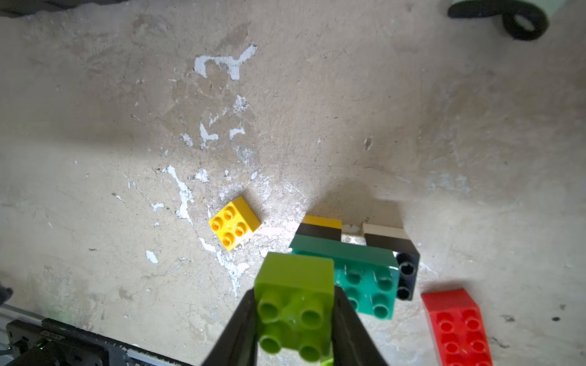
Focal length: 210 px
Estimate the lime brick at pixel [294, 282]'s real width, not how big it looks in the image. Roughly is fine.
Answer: 3cm
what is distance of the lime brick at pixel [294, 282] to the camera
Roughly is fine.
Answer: 8cm
